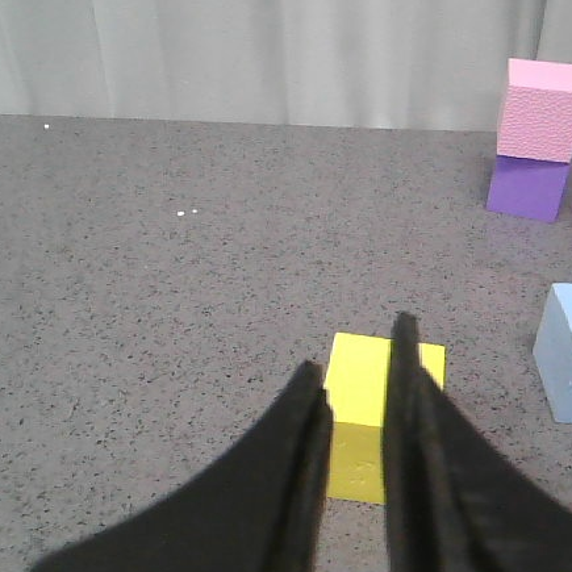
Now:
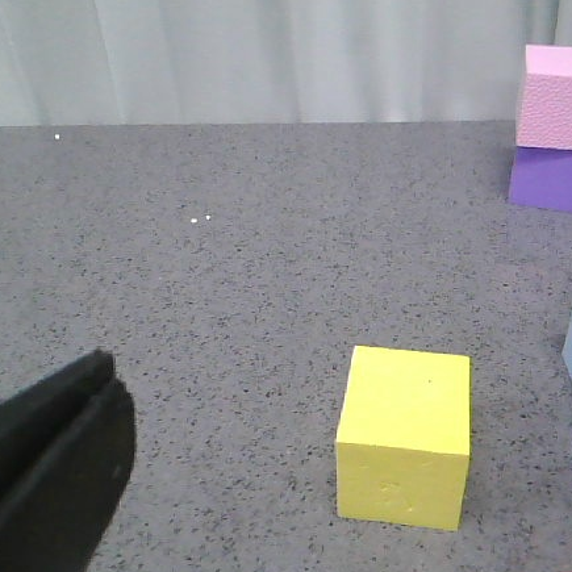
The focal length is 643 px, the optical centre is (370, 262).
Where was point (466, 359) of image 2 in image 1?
[442, 349]
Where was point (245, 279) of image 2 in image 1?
[230, 271]
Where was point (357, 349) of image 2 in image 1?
[338, 336]
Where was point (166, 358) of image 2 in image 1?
[150, 342]
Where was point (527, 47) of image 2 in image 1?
[510, 61]
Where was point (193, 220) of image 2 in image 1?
[180, 213]
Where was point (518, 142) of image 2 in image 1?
[498, 151]
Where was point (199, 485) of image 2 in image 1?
[181, 462]
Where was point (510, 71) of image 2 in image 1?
[494, 85]
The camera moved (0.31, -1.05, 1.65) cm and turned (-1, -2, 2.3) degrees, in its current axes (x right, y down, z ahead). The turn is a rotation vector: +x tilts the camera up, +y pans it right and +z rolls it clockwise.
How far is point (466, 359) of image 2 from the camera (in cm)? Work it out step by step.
Same point in image 1: (442, 349)
Lens distortion: small
With the camera's turn undone = (442, 349) rotated by (1, 2, -2.3) degrees = (468, 335)
Shift in y = 335 - 359 = -24 px
Pixels from centre = 335 - 262 = 73 px
Depth = (focal length * move down - pixels from centre * move ahead) / shift = (643 * (-1.05) - 73 * 1.65) / (-24) = (-675.15 - 120.45) / (-24) = -795.6 / (-24) = 33.1 cm
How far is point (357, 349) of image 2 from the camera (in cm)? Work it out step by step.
Same point in image 1: (338, 336)
Lens distortion: small
With the camera's turn undone = (338, 336) rotated by (1, 2, -2.3) degrees = (363, 325)
Shift in y = 325 - 349 = -24 px
Pixels from centre = 325 - 262 = 63 px
Depth = (focal length * move down - pixels from centre * move ahead) / shift = (643 * (-1.05) - 63 * 1.65) / (-24) = (-675.15 - 103.95) / (-24) = -779.1 / (-24) = 32.5 cm
